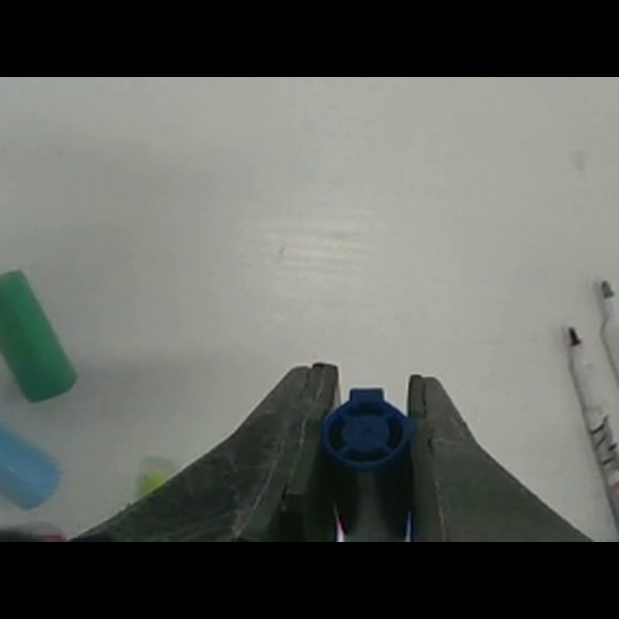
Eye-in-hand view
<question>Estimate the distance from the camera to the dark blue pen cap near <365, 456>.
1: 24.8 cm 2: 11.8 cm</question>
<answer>2: 11.8 cm</answer>
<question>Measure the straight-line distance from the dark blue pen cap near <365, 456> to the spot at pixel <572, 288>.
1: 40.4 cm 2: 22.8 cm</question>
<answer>2: 22.8 cm</answer>
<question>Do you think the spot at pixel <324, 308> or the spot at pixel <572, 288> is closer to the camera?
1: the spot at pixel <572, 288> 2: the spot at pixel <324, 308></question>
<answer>2: the spot at pixel <324, 308></answer>
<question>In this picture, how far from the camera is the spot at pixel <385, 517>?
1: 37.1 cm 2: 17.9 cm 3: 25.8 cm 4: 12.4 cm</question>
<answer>4: 12.4 cm</answer>
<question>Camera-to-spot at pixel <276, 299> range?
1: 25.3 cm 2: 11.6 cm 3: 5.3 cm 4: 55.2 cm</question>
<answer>1: 25.3 cm</answer>
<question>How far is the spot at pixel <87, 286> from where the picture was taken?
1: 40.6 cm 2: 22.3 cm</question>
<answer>2: 22.3 cm</answer>
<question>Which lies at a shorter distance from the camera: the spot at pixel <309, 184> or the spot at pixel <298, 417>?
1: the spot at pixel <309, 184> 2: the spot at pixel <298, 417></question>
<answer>2: the spot at pixel <298, 417></answer>
